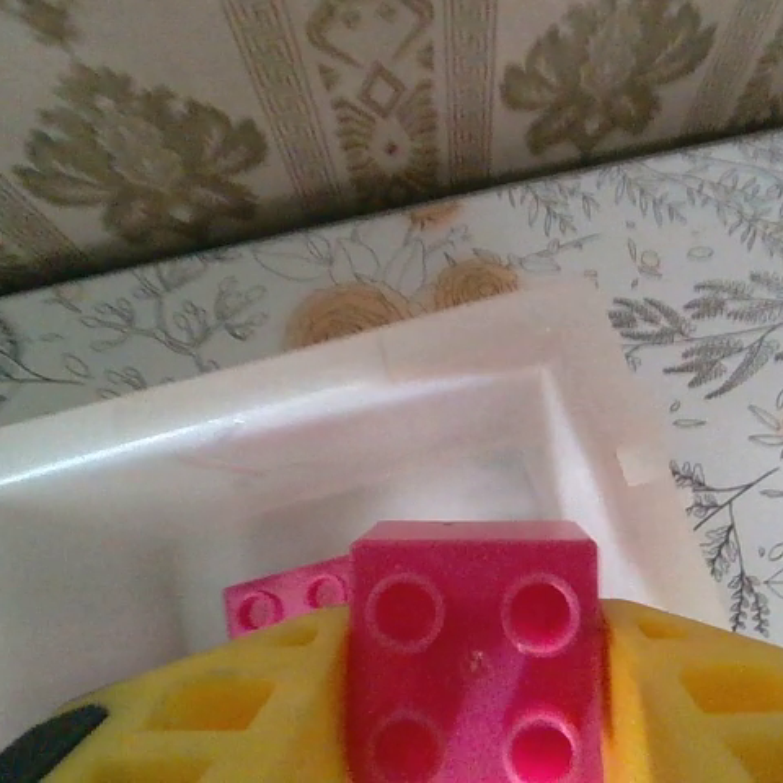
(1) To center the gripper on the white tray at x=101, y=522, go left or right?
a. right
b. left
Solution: b
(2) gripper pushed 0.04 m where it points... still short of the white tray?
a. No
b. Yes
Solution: a
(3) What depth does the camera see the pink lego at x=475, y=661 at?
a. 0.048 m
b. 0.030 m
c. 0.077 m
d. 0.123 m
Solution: c
